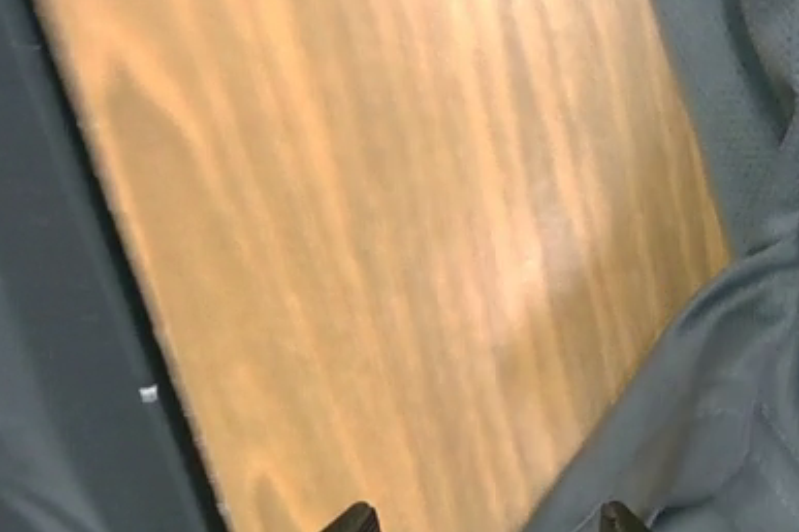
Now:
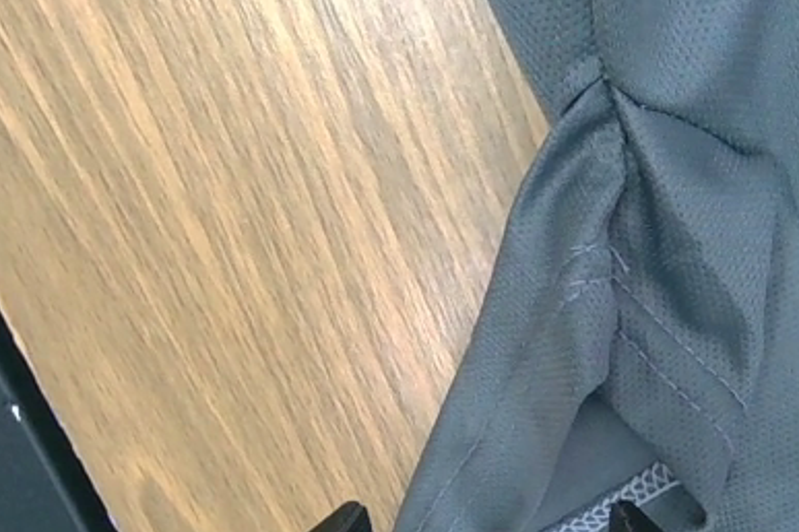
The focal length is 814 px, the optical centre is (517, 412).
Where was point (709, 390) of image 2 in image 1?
out of view
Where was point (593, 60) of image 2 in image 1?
[795, 215]
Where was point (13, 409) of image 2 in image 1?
[147, 391]
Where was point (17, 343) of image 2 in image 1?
[165, 333]
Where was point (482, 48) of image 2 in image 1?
[672, 153]
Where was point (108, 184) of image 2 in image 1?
[276, 208]
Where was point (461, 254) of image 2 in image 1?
[610, 339]
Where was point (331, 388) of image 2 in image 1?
[457, 434]
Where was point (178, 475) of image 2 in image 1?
[294, 480]
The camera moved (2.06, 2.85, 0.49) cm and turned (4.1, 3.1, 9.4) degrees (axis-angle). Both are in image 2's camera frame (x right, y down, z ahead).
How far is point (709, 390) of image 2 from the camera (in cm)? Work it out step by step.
Same point in image 1: out of view, so can't triangulate
Estimated depth ≈ 15.3 cm
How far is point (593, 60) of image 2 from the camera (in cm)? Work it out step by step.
Same point in image 1: (795, 215)
Lens distortion: small
Corrected for the turn = (795, 215) rotated by (-4.1, -3.1, -9.4) degrees = (713, 240)
Shift in y = 240 − 60 = 180 px
Pixels from centre = 240 − 412 = -172 px
Depth = (focal length × move down − pixels from centre × move ahead) ÷ shift = (814 × 2.85 − (-172) × 0.49) ÷ 180 = (2319.9 − (-84.28)) ÷ 180 = 2404.18 ÷ 180 = 13.4 cm
